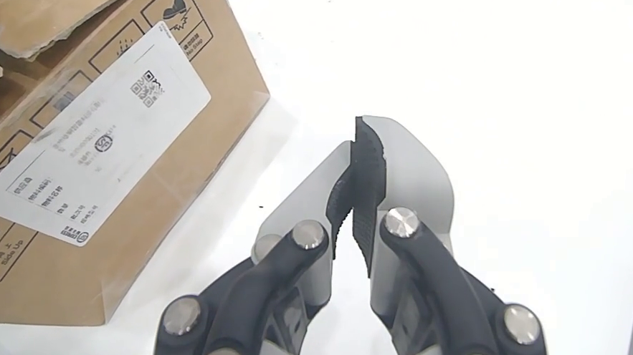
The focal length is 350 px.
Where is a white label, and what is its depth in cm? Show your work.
Location: (92, 129)
Edge pixels: (25, 226), (181, 47)
Size in the image = √((181 − 25)² + (226 − 47)²) = 237 px
Physical size ≈ 12.9 cm
Distance from the camera = focal length × physical size ÷ size in the image = 350 × 12.9 ÷ 237 = 19.1 cm
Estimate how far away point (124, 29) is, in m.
0.18
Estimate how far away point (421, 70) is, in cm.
34.4
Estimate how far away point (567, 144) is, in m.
0.30
